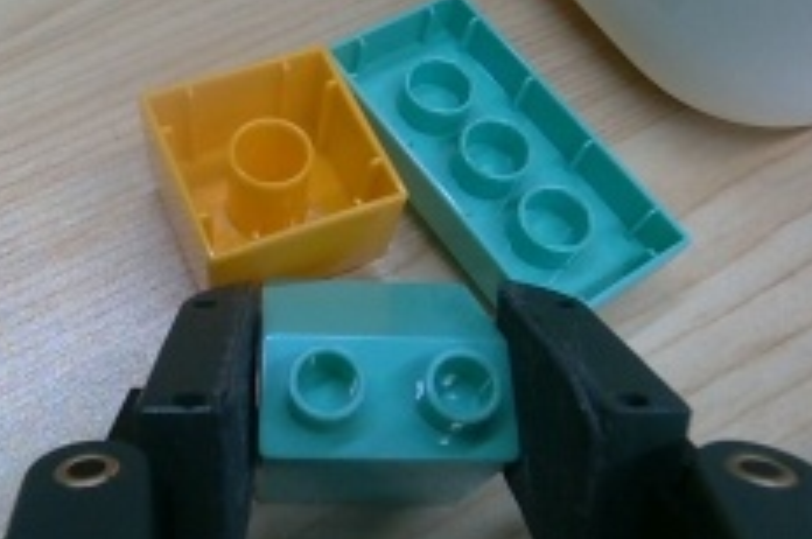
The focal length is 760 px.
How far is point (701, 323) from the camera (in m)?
0.135
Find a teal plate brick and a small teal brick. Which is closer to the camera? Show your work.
Teal plate brick: pixel (544, 218), depth ≈ 13.1 cm
Small teal brick: pixel (386, 383), depth ≈ 8.3 cm
Comparison: 8.3 < 13.1
Closer to the camera: small teal brick
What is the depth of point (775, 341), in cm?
13.4
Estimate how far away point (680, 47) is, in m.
0.134
